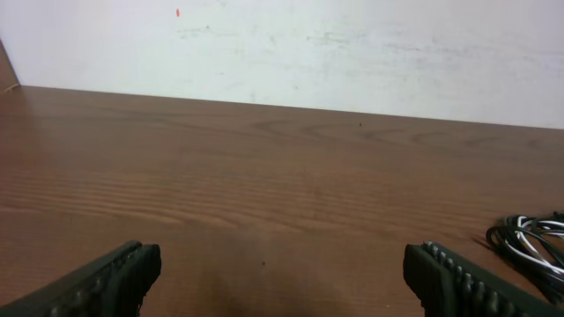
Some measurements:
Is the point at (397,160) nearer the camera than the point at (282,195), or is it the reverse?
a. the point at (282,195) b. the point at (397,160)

a.

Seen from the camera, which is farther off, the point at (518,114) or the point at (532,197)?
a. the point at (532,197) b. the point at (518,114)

b.

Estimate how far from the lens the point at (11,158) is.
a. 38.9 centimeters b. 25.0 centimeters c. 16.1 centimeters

a.

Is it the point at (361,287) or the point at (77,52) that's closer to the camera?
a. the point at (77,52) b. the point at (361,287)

b.

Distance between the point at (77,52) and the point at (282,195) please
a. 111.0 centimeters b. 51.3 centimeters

b.

